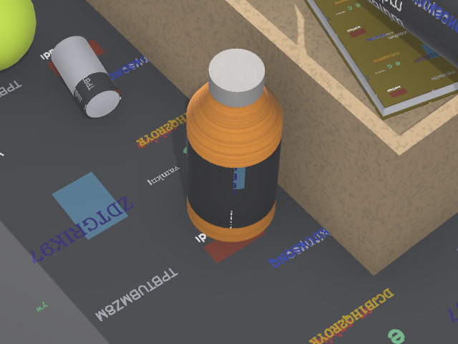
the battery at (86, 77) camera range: 84.5 centimeters
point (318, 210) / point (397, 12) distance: 13.9 centimeters
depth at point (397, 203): 74.2 centimeters
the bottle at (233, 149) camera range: 73.3 centimeters
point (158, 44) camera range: 86.1 centimeters
